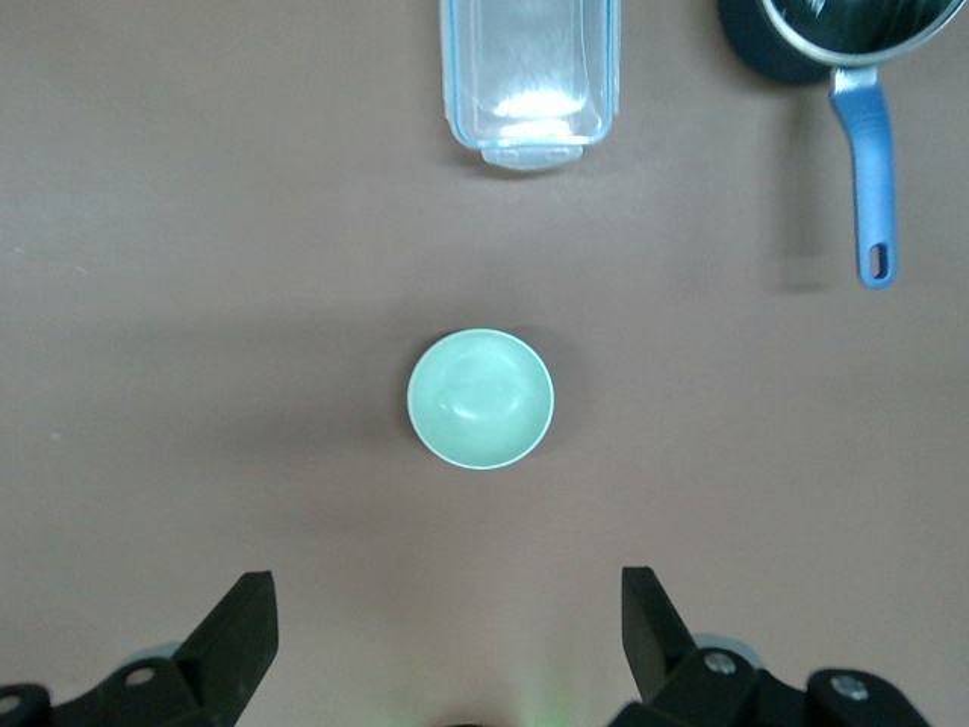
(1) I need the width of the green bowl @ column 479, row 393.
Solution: 138 mm.
